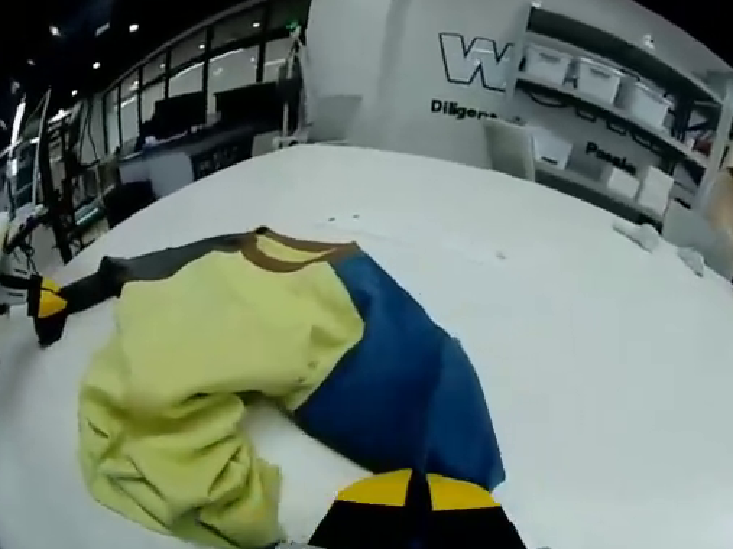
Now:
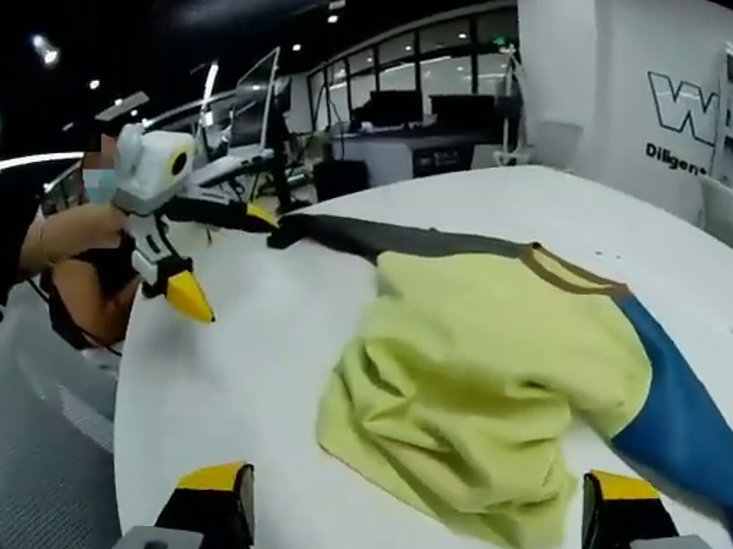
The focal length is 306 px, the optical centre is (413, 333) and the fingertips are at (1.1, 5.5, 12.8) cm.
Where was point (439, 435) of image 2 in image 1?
[135, 464]
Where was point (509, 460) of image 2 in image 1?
[183, 471]
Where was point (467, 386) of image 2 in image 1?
[146, 414]
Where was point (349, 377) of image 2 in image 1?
[84, 429]
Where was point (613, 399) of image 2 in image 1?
[293, 377]
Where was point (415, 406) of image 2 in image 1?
[126, 441]
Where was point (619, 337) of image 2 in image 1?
[331, 303]
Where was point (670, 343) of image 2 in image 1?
[394, 290]
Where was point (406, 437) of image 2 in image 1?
[121, 472]
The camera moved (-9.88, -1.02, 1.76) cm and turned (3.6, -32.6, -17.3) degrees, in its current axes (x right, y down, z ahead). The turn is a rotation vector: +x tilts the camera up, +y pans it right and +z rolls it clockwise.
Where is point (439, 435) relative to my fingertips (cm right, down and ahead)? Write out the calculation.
Same point in image 1: (135, 464)
Lens distortion: too large to triangulate
Depth by eye ≈ 15.3 cm
Right of the camera ≈ 1.3 cm
Down from the camera ≈ 5.3 cm
Offset = (right, down, depth) - fingertips = (1.3, 5.3, 15.3) - (1.1, 5.5, 12.8) = (0.2, -0.2, 2.5) cm
Would closing now pinch that exact spot? no
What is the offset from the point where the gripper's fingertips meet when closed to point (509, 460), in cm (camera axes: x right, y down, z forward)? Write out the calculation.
Same point in image 1: (183, 471)
Lens distortion: too large to triangulate
Depth by eye ≈ 13.9 cm
Right of the camera ≈ 4.8 cm
Down from the camera ≈ 6.4 cm
Offset = (right, down, depth) - fingertips = (4.8, 6.4, 13.9) - (1.1, 5.5, 12.8) = (3.7, 0.9, 1.1) cm
Would closing now pinch that exact spot? maybe
